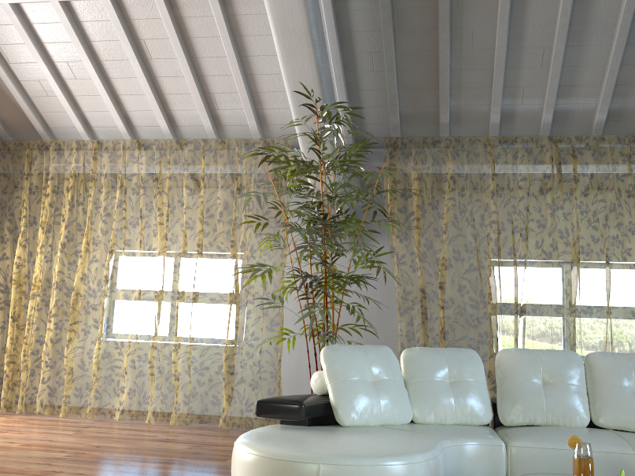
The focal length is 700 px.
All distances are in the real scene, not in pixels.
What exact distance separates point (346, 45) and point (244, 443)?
11.6 ft

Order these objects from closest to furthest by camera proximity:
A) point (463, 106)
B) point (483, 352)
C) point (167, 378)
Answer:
1. point (463, 106)
2. point (483, 352)
3. point (167, 378)

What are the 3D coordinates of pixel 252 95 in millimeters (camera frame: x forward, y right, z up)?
(6090, -565, 1249)

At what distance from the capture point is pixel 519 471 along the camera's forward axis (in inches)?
130

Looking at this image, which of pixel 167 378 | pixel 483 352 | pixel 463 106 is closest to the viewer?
pixel 463 106

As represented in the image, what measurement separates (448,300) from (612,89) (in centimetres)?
666

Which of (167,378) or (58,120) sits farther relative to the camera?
(167,378)

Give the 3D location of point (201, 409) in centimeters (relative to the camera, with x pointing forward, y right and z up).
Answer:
(1362, -224, -331)

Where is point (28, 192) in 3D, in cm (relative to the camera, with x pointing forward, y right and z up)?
(1548, -639, 101)

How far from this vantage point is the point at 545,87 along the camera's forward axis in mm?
5613

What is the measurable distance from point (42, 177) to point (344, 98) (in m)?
12.1

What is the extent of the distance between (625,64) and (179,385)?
34.6ft

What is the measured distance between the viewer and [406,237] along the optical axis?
1252cm

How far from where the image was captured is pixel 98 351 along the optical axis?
2128cm

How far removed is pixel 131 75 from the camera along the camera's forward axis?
607cm

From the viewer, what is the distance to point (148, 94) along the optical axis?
6149 mm

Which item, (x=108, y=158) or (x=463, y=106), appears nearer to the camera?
(x=463, y=106)

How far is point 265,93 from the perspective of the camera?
6.05m

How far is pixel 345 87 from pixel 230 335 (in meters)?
14.6

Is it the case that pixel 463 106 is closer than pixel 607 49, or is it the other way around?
pixel 607 49

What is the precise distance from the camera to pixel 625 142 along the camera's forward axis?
1107cm

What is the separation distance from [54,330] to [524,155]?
33.9ft

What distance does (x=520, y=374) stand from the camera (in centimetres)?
383
